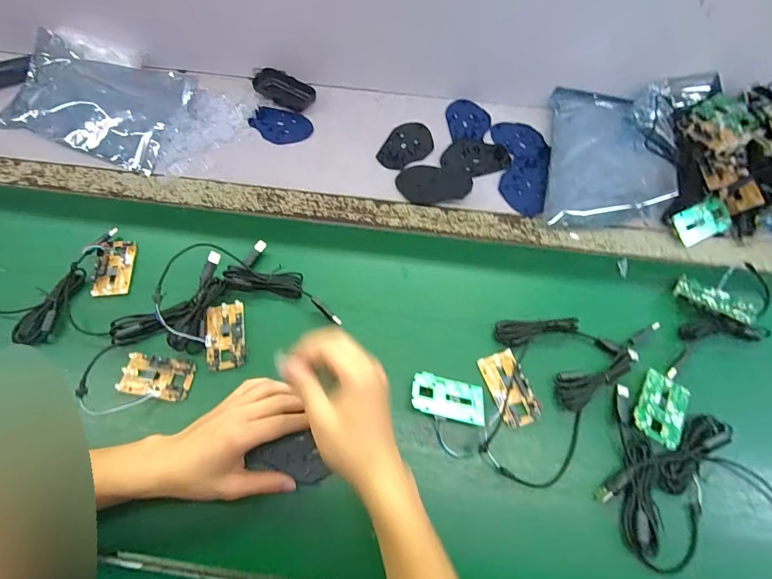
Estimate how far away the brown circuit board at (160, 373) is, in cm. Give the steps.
Edge pixels: (121, 370), (192, 383)
Actual size: about 8.2 cm
Apparent size = sqrt((192 - 121)^2 + (383 - 370)^2) = 72 px
Focal length: about 380 px
Depth = focal length * actual size / apparent size = 380 * 8.2 / 72 = 43.3 cm
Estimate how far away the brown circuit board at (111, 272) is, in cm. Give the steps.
Edge pixels: (118, 240), (107, 297)
Actual size: about 7.6 cm
Apparent size = sqrt((118 - 107)^2 + (297 - 240)^2) = 58 px
Depth = focal length * actual size / apparent size = 380 * 7.6 / 58 = 49.8 cm
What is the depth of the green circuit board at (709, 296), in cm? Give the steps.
Edge pixels: (674, 285), (757, 318)
Actual size: about 11.0 cm
Apparent size = sqrt((757 - 674)^2 + (318 - 285)^2) = 89 px
Depth = focal length * actual size / apparent size = 380 * 11.0 / 89 = 47.0 cm
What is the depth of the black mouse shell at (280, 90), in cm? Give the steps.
Edge pixels: (254, 73), (313, 103)
Actual size: about 11.2 cm
Apparent size = sqrt((313 - 254)^2 + (103 - 73)^2) = 66 px
Depth = focal length * actual size / apparent size = 380 * 11.2 / 66 = 64.5 cm
